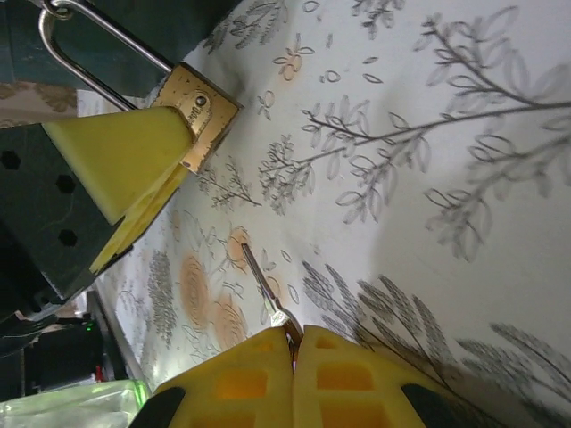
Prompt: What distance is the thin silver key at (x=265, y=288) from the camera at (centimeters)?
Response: 12.0 cm.

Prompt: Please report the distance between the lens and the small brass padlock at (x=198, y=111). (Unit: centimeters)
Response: 12.1 cm.

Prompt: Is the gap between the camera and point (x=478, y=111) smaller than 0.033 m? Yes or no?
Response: No.

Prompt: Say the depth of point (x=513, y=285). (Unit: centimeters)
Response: 5.9 cm.

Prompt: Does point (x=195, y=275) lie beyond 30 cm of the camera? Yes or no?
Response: No.

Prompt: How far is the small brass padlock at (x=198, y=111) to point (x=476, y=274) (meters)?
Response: 0.099 m.

